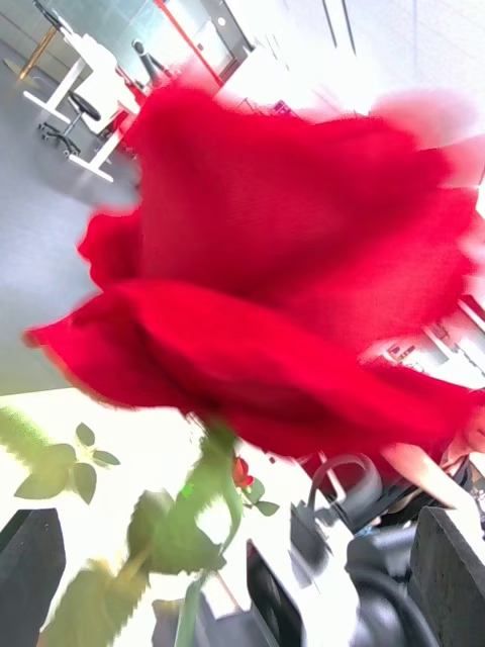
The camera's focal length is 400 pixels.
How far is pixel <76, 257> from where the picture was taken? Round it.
266 cm.
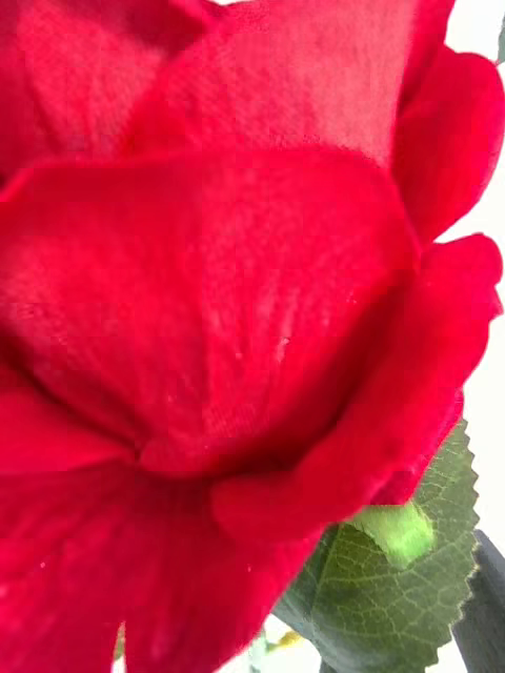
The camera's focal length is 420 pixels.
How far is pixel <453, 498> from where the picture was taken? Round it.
7 cm.
